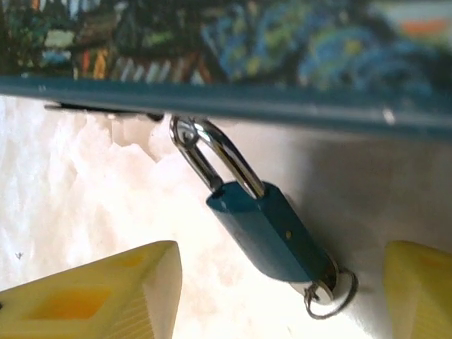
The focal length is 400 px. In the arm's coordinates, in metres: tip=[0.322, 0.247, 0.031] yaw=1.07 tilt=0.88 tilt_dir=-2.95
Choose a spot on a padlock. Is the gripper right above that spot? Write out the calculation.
Padlock: pixel (260, 226)
Spot straight below the gripper: (282, 260)
Offset right in the image ≈ 0.001 m
Offset up in the image ≈ 0.009 m
Image right, in the arm's axes = (cos(yaw), sin(yaw)) = (cos(1.07), sin(1.07)) = (0.480, 0.877)
Image up, in the arm's axes = (-sin(yaw), cos(yaw)) = (-0.877, 0.480)
Move = offset right × image right + offset up × image up = 0.001 × (0.480, 0.877) + 0.009 × (-0.877, 0.480) = (-0.007, 0.005) m
Goal = tip + move = (0.322, 0.247) + (-0.007, 0.005) = (0.315, 0.252) m
Distance to move = √((-0.007)² + 0.005²) = 0.009 m
Lined up (within 0.02 m)? 0.009 < 0.02, so yes
